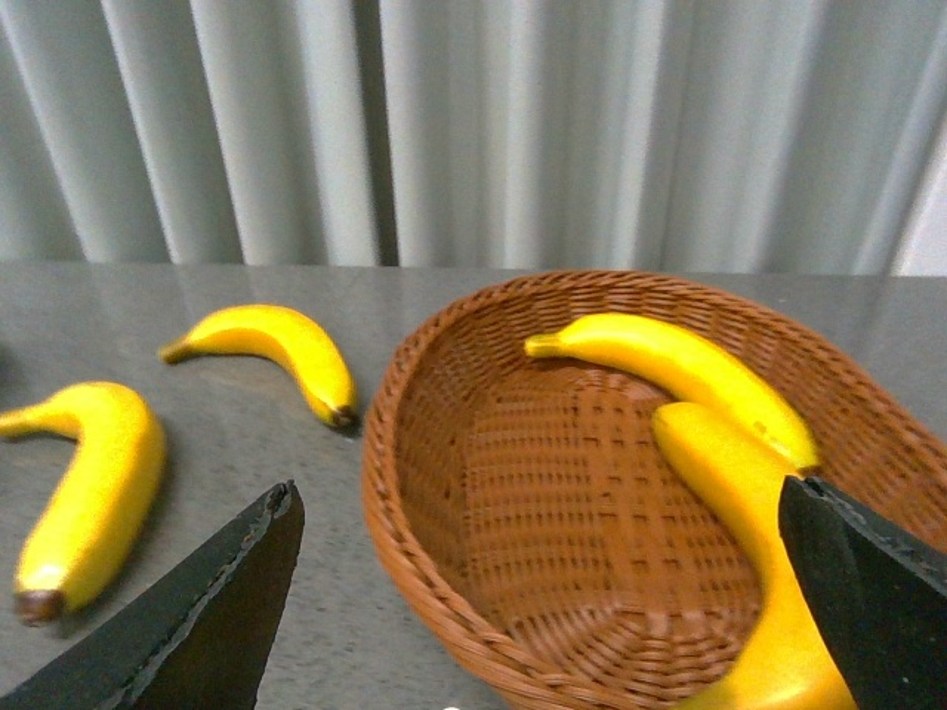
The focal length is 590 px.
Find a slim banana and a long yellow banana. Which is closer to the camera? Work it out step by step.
Slim banana: pixel (659, 351), depth ~ 37.5 cm
Long yellow banana: pixel (80, 540), depth ~ 25.7 cm
Depths: 25.7 < 37.5
Closer to the camera: long yellow banana
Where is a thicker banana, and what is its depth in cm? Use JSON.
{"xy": [784, 669], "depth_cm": 18.1}
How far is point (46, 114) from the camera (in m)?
0.574
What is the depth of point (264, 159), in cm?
60.2
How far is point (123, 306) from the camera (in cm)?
54.8
